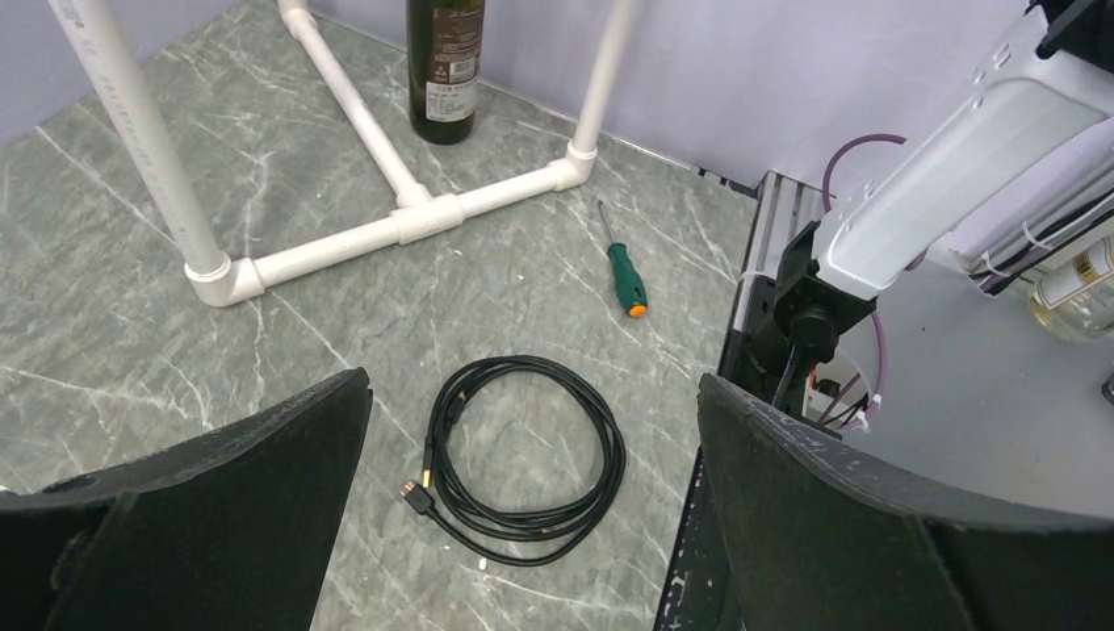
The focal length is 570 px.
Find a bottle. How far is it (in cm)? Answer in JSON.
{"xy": [457, 42], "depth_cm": 54.0}
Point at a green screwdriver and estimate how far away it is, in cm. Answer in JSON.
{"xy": [628, 281], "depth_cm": 55.6}
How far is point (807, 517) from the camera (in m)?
0.086
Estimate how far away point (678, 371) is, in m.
0.539
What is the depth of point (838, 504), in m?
0.077
